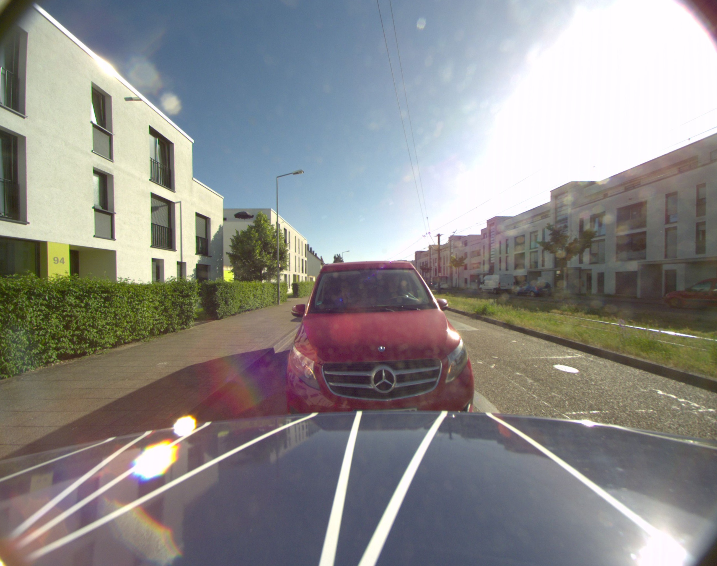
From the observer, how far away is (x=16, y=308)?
3868 millimetres

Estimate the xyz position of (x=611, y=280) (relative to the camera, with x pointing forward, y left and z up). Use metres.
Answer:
(24.92, -25.20, 0.24)

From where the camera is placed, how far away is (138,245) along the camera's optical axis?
10.3m

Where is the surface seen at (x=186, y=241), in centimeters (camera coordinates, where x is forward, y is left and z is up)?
(1308, 890, 215)

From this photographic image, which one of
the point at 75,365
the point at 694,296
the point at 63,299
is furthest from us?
the point at 694,296

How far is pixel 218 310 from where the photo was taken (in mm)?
9486

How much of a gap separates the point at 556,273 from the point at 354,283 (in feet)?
125

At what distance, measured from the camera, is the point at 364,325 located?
9.51 feet

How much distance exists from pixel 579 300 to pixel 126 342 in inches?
1110

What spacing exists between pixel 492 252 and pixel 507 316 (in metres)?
44.0

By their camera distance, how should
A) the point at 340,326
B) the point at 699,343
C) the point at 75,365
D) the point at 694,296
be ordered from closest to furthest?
the point at 340,326 → the point at 75,365 → the point at 699,343 → the point at 694,296

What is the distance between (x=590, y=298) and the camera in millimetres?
21569

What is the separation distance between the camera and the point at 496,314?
9317mm

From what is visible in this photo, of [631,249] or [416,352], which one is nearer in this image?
[416,352]

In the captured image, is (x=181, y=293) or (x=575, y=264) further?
(x=575, y=264)

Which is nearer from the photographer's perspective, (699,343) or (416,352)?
(416,352)

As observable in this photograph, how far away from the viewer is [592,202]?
88.4ft

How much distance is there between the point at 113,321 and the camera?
211 inches

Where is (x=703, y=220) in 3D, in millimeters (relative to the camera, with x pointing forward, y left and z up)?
(18351, -25217, 4580)

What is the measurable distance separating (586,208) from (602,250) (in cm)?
515

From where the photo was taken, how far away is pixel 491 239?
47.6 metres

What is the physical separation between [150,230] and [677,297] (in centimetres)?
2719

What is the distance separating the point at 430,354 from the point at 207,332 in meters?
7.81
